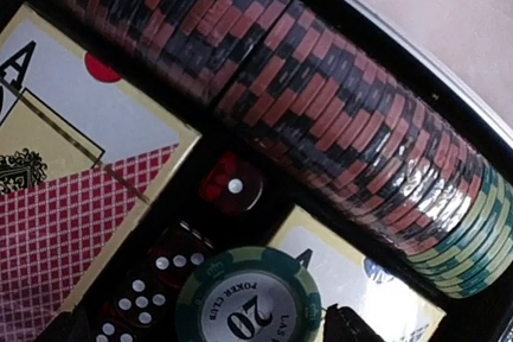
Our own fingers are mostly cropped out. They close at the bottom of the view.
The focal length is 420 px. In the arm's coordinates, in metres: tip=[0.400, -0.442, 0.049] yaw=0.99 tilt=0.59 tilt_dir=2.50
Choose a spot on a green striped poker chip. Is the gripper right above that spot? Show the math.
Green striped poker chip: pixel (248, 310)
Where the gripper would land: (204, 321)
Error right in the picture ≈ 0.012 m
Error up in the picture ≈ 0.002 m
Picture right, in the arm's axes = (cos(yaw), sin(yaw)) = (cos(0.99), sin(0.99)) = (0.549, 0.836)
Picture up, in the arm's axes = (-sin(yaw), cos(yaw)) = (-0.836, 0.549)
Move = error right × picture right + error up × picture up = 0.012 × (0.549, 0.836) + 0.002 × (-0.836, 0.549) = (0.005, 0.011) m
Goal = tip + move = (0.400, -0.442) + (0.005, 0.011) = (0.405, -0.431) m
Distance to move = √(0.005² + 0.011²) = 0.012 m
Lined up (within 0.02 m)? 0.012 < 0.02, so yes
